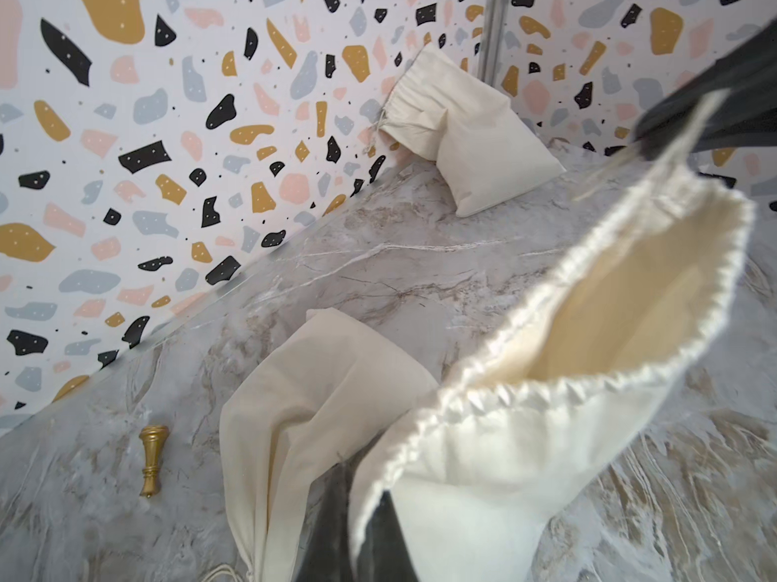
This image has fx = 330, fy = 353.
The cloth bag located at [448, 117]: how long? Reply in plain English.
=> The longest side of the cloth bag located at [448, 117] is approximately 11.0 inches.
